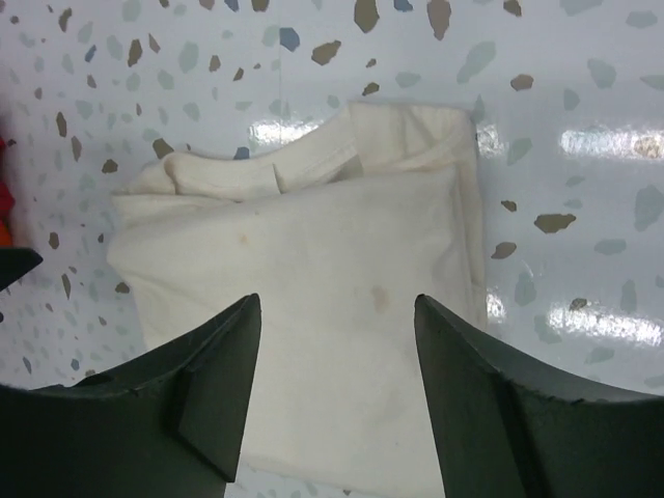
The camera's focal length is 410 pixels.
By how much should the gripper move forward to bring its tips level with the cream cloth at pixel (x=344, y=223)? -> 80 mm.
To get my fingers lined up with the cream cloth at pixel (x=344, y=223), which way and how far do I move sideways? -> 4 mm right.
